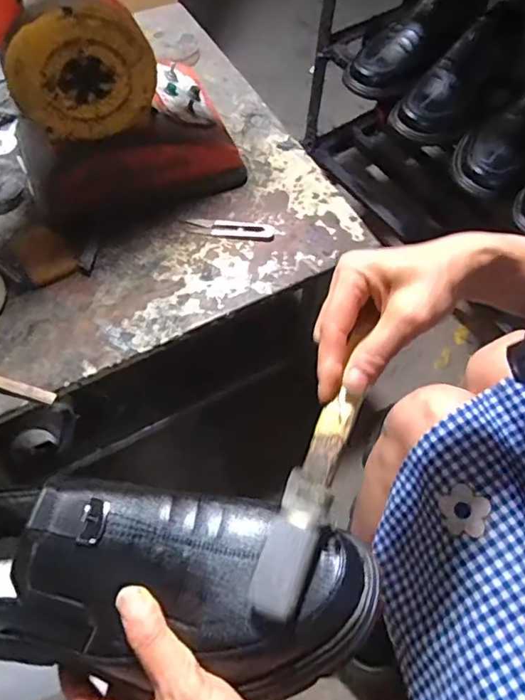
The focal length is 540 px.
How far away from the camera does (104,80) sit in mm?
493

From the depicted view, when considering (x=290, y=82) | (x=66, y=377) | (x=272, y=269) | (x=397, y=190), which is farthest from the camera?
(x=290, y=82)

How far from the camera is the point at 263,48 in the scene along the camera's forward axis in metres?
1.457

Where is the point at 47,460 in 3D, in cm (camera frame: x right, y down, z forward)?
(-29.0, 14.6, 76.8)

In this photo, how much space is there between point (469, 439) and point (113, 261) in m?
0.407

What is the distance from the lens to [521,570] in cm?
40.0

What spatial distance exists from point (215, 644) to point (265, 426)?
521mm

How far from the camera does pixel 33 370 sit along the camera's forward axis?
528 mm

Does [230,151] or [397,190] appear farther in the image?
[397,190]

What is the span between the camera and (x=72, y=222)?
604mm

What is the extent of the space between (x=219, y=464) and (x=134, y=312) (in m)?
0.418

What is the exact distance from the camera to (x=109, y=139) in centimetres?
54.5

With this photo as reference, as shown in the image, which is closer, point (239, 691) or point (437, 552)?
point (239, 691)

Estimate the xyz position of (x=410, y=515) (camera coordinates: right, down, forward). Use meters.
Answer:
(0.131, 0.141, 0.474)

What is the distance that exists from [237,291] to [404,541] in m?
0.294

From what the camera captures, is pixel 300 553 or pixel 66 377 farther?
pixel 66 377

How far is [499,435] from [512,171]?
0.403m

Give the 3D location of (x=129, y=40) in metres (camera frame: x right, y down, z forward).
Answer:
(-0.119, -0.282, 0.470)

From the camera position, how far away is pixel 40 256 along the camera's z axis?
60.7cm

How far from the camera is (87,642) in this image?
30.6 centimetres

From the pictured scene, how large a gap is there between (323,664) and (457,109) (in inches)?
27.92

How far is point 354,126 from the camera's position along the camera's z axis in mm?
1084

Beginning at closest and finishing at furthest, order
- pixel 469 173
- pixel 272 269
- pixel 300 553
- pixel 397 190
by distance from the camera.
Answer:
pixel 300 553
pixel 272 269
pixel 469 173
pixel 397 190
